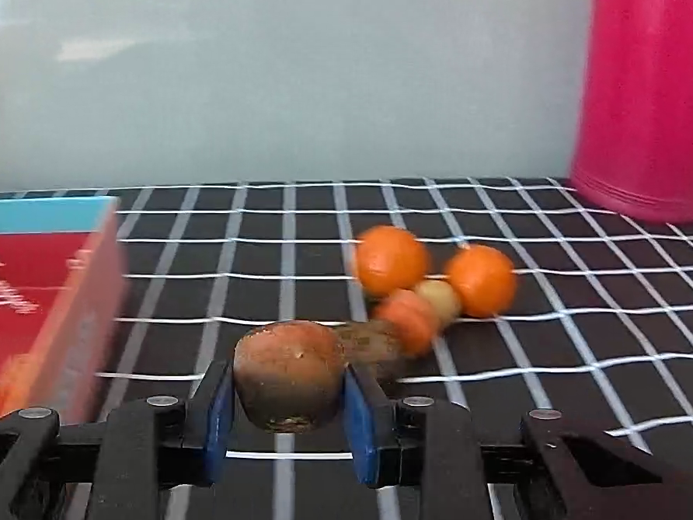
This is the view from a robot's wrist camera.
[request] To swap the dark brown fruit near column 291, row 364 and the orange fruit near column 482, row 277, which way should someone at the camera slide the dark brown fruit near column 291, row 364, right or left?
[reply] right
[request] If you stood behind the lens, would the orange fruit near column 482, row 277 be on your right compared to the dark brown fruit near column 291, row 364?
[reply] yes
